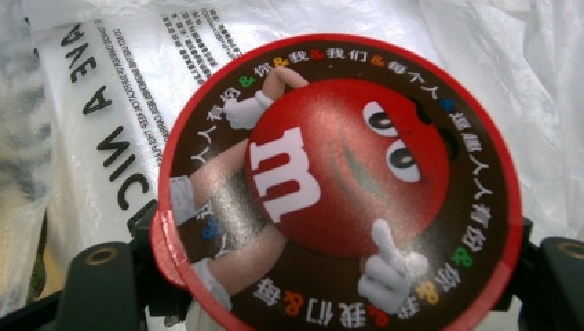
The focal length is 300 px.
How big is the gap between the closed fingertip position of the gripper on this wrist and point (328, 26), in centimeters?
9.9

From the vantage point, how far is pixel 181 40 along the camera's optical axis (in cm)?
15.9

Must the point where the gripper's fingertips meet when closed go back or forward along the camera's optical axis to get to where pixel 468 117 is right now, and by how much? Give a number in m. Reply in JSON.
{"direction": "back", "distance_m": 0.057}

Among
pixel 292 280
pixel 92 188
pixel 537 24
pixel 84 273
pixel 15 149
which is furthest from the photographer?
pixel 537 24

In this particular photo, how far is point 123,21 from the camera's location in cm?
15.8

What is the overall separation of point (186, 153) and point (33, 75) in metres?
0.104

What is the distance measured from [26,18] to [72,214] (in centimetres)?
8.7

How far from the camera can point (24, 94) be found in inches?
4.11

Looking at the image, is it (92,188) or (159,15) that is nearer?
(92,188)

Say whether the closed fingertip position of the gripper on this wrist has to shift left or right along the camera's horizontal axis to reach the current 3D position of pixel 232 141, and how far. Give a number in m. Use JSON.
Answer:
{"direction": "left", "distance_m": 0.019}

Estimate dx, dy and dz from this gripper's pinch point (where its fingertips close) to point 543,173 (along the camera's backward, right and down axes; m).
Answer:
(-0.004, 0.090, -0.004)

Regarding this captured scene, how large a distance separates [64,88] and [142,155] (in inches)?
2.18

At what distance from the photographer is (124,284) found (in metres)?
0.059

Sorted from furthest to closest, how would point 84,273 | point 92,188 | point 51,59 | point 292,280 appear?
point 51,59, point 92,188, point 84,273, point 292,280

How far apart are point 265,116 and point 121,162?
0.353 feet

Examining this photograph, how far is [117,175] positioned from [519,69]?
0.200 meters

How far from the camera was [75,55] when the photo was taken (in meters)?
0.152

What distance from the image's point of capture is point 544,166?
11.8 cm

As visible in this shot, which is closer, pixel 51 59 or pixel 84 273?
pixel 84 273

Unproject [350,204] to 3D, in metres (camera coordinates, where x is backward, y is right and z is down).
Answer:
(-0.045, 0.009, 0.006)

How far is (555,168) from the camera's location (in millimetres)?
116

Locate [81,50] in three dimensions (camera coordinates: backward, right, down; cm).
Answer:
(-15.3, -10.8, -5.9)

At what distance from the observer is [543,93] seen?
0.150 meters

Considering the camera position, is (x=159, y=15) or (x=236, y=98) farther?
(x=159, y=15)

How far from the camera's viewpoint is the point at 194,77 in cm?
15.1

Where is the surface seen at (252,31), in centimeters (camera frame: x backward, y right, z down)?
(-16.3, -2.1, -7.3)
